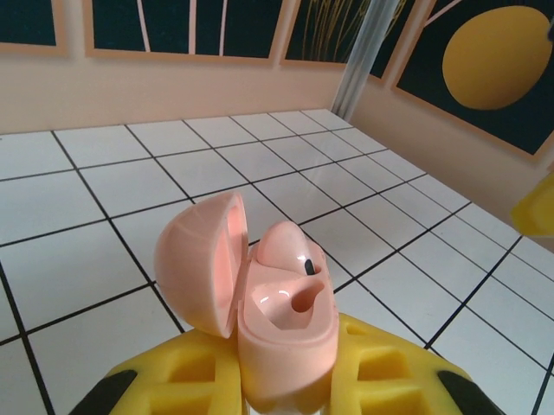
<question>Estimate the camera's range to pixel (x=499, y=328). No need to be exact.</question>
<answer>396 millimetres</answer>
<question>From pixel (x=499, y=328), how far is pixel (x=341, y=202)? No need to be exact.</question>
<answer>253 millimetres</answer>
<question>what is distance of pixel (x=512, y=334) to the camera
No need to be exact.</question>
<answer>394 millimetres</answer>
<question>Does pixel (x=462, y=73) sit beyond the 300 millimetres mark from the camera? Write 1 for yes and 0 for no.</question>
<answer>1</answer>
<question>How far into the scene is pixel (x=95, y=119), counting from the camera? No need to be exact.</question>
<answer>496 millimetres</answer>
